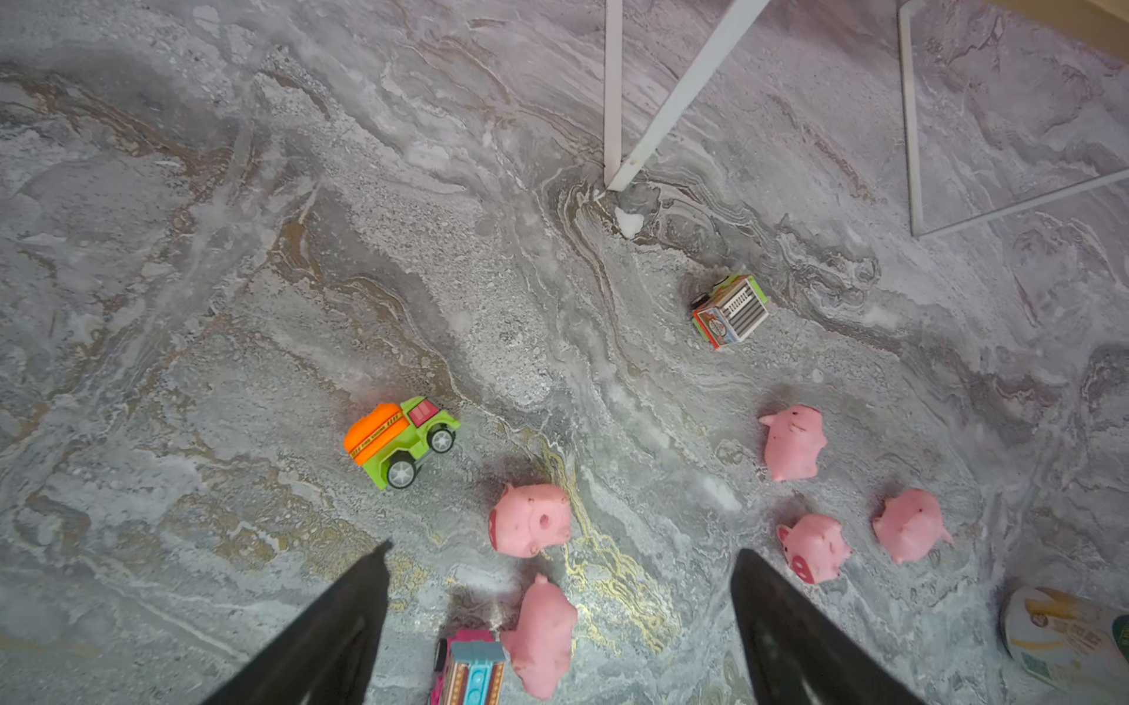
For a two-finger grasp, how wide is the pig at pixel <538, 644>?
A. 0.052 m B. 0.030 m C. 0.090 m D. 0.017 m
B

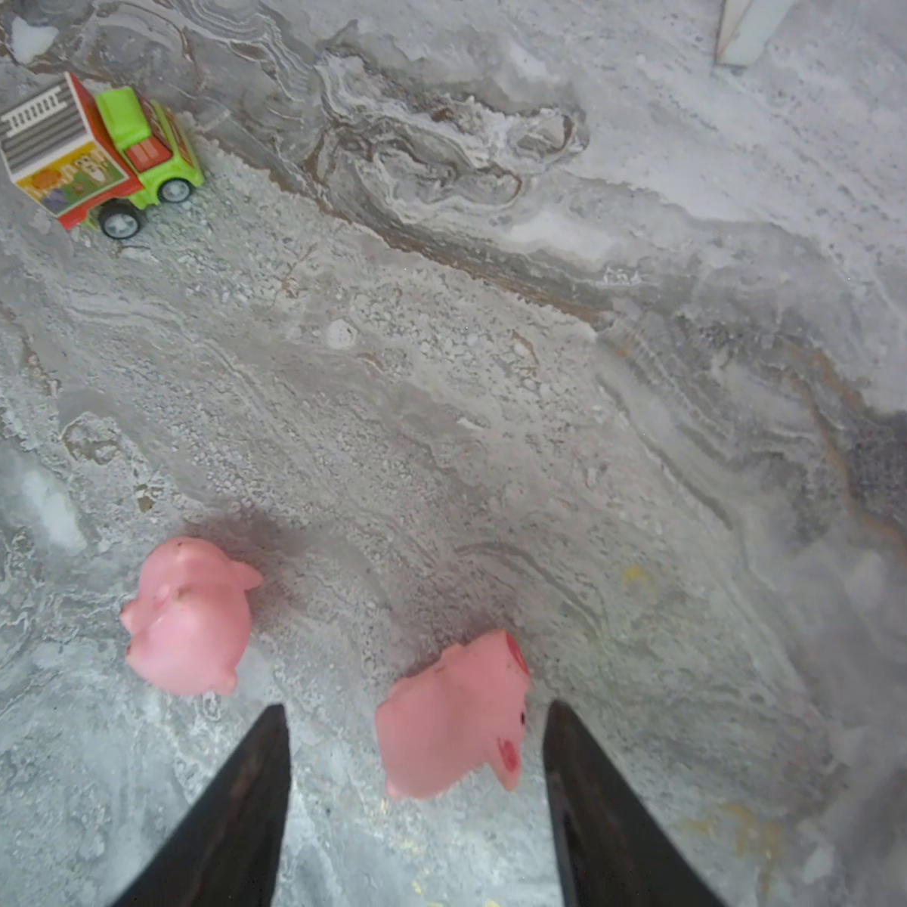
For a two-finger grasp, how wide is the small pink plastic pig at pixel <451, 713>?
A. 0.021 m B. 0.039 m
B

